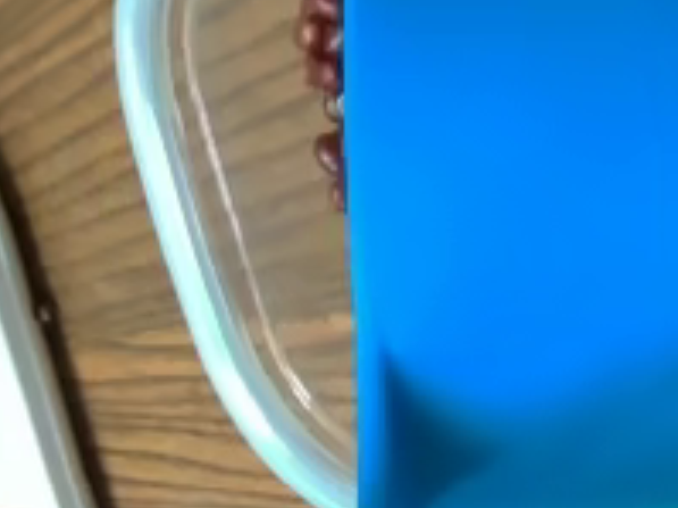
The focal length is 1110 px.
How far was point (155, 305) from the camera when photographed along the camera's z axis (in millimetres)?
315

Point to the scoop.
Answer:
(591, 260)

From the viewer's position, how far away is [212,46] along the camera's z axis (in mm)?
184

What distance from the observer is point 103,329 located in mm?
334

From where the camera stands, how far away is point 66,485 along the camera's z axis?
1.128 ft

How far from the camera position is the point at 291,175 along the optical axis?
0.653 feet

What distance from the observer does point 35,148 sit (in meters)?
0.33
